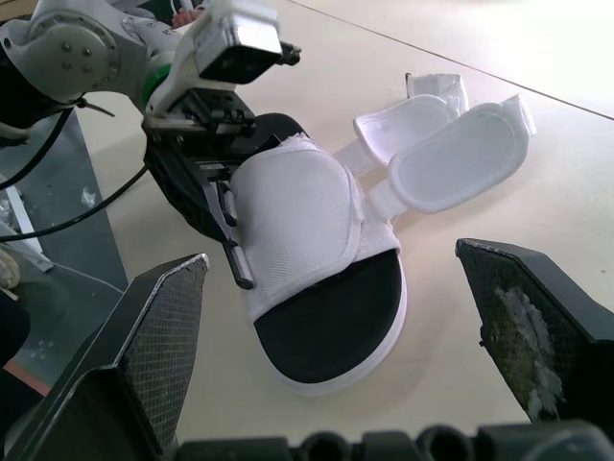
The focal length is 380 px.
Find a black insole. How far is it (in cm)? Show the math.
Location: (303, 327)
Edge pixels: (271, 360), (400, 290)
Size in the image = sqrt((400 - 271)**2 + (360 - 290)**2) = 147 px
Physical size ~ 6.9 cm
Depth = focal length * physical size / size in the image = 380 * 6.9 / 147 = 17.8 cm
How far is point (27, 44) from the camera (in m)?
0.22
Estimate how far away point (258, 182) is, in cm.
21.3
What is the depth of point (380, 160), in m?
0.21
